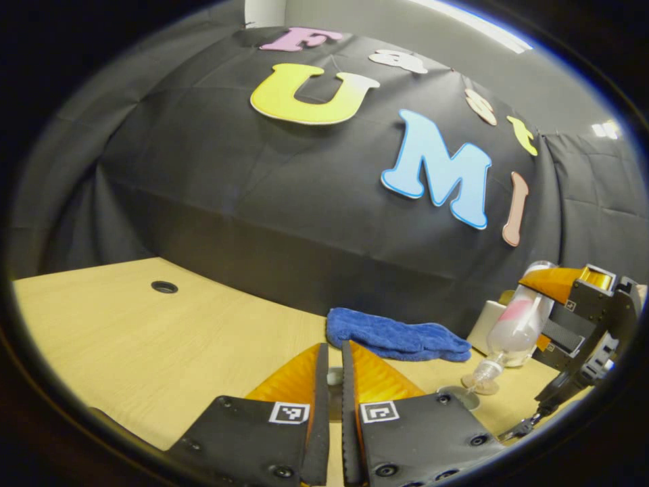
Input: Which has more distance from the camera: the spot at <199, 384> or the spot at <505, 194>?
Output: the spot at <505, 194>
Input: How far away from the viewer does the spot at <333, 264> sit (mm)?
Output: 508 mm
Input: Between the spot at <395, 264> and the spot at <330, 337>, which is further from where the shot was taken?
Output: the spot at <395, 264>
